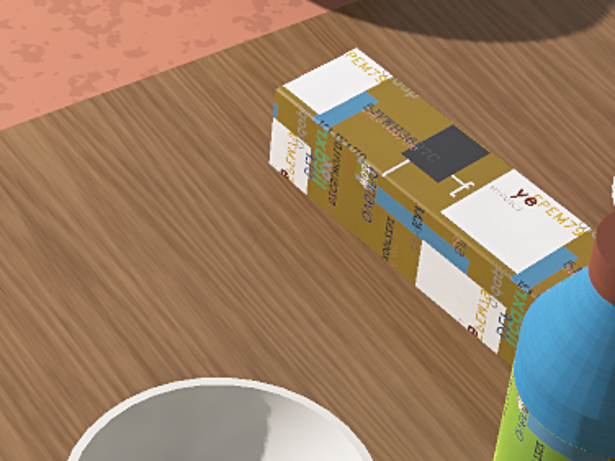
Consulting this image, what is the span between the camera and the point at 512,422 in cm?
63.6

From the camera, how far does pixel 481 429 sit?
0.727 meters

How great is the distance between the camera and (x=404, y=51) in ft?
2.850

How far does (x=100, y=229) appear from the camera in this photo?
0.782 metres

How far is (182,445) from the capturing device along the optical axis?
69.8 centimetres

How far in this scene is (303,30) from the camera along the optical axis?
2.866ft
